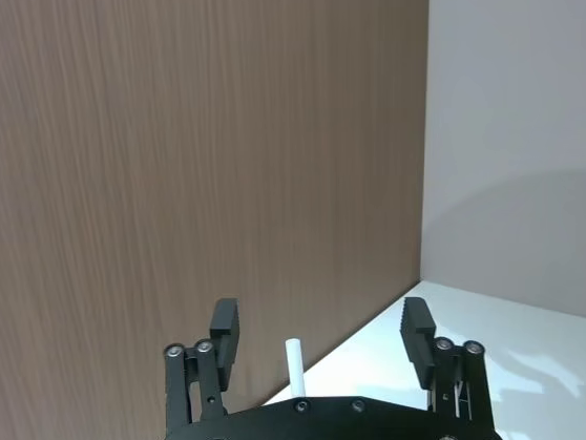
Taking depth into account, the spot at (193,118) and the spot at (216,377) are 26.9 cm apart.
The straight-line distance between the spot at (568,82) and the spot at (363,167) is 32.6 cm.
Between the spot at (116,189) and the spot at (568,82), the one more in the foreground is the spot at (116,189).
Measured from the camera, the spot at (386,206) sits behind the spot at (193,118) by 30.3 cm.
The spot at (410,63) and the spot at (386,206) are 23.4 cm apart.
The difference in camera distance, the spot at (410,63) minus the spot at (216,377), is 51.8 cm.
